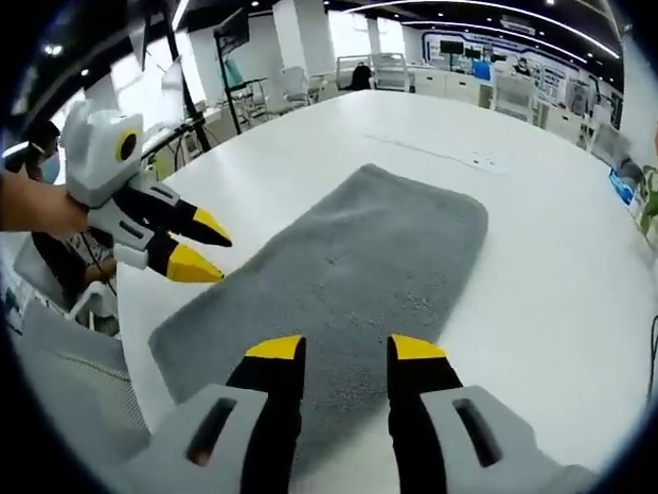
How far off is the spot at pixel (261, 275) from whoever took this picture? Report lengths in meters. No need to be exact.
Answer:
The distance from the camera to the spot at pixel (261, 275) is 0.21 m.
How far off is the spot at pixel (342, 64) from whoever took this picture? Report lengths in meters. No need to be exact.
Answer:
The distance from the camera to the spot at pixel (342, 64) is 2.21 m.
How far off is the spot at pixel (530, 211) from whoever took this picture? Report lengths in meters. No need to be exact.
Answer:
The distance from the camera to the spot at pixel (530, 211) is 0.21 m.
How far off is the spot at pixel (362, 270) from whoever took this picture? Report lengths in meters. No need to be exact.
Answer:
The distance from the camera to the spot at pixel (362, 270) is 0.20 m.
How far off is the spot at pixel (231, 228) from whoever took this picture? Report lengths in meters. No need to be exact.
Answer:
The distance from the camera to the spot at pixel (231, 228) is 0.29 m.
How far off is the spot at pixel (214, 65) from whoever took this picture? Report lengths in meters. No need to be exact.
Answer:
The distance from the camera to the spot at pixel (214, 65) is 2.90 m.
